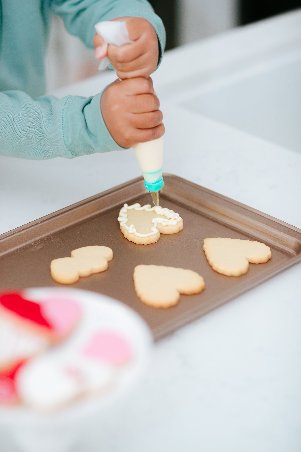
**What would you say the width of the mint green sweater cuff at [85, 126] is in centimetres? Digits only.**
7.0

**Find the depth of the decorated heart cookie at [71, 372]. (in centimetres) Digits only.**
49.3

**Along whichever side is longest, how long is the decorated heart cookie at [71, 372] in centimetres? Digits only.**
8.8

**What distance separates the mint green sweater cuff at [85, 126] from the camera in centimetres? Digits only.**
78.1

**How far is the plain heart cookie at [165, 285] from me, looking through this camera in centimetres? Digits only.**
70.3

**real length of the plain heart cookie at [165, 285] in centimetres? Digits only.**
7.3

